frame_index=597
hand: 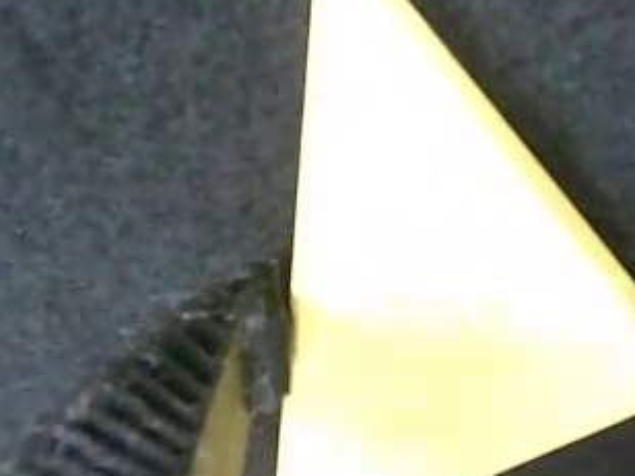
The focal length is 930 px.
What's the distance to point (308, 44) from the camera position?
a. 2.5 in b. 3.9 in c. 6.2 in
b.
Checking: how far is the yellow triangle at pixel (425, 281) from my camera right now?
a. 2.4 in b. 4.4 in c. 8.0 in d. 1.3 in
b.
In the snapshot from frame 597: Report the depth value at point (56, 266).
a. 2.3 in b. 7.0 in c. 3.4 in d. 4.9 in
d.
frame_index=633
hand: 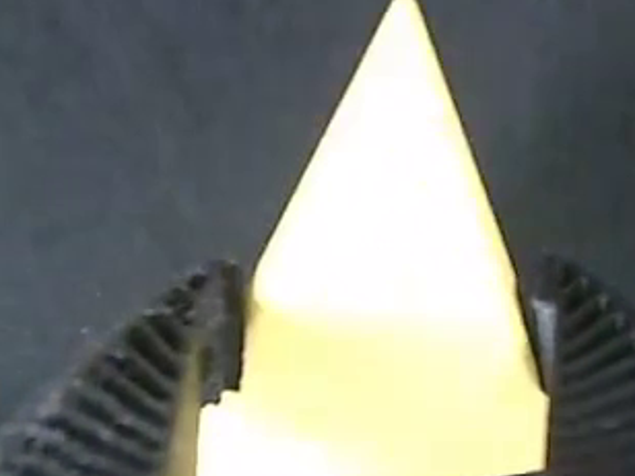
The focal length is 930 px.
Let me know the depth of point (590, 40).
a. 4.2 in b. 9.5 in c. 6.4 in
c.
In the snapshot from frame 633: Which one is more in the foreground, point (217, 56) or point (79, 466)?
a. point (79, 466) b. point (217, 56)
a.
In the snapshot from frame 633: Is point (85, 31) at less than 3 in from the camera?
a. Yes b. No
b.
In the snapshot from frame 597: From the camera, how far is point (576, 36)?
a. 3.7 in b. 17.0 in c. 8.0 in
a.
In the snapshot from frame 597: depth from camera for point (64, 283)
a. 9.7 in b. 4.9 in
b.
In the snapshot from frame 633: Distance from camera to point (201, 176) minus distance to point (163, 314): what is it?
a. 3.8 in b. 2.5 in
b.
